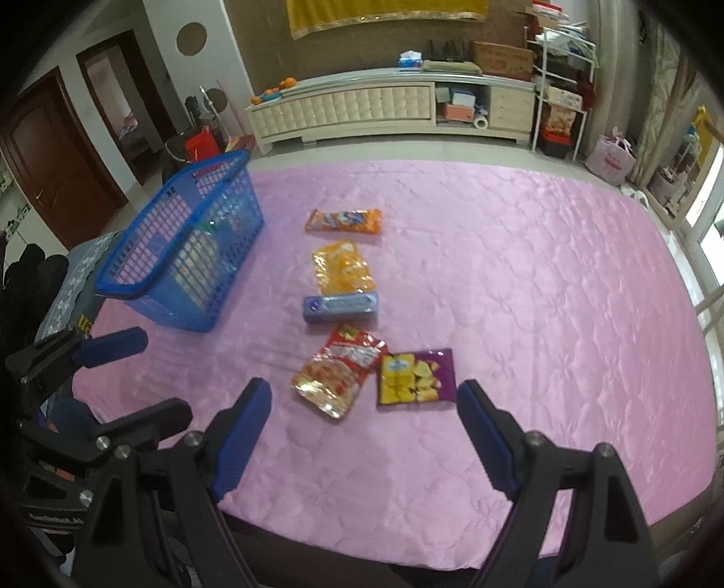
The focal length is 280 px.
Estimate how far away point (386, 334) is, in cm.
28.1
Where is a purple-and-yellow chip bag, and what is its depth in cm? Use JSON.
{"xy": [415, 378], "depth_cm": 24.2}
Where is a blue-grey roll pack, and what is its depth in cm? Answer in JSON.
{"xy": [340, 308], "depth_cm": 28.4}
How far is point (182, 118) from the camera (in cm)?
220.2
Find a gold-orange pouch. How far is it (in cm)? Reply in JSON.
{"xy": [343, 267], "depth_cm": 33.1}
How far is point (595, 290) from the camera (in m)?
0.26
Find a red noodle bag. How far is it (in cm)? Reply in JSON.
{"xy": [337, 376], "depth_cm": 25.9}
